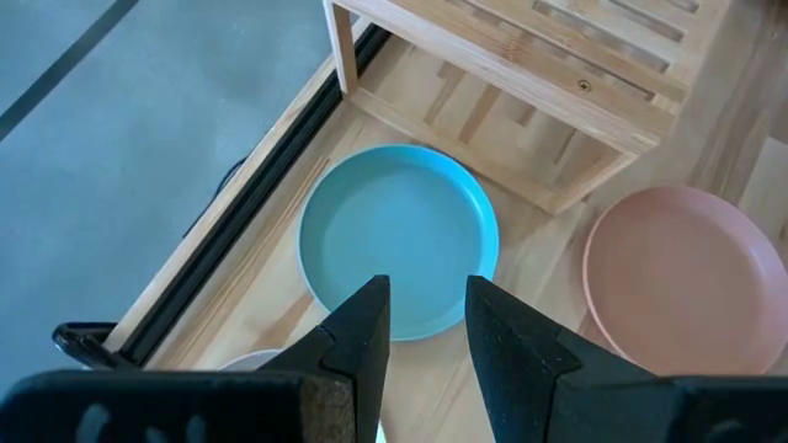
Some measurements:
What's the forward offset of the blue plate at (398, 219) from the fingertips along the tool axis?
27.7 centimetres
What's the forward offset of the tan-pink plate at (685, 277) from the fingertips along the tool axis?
24.5 centimetres
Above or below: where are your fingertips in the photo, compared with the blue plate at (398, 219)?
below
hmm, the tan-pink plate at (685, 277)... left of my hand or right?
right
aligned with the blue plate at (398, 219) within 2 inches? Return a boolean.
false
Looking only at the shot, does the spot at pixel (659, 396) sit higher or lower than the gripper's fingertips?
lower
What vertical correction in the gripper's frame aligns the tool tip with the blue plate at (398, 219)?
down 7.4 centimetres
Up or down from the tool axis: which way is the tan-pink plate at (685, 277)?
down
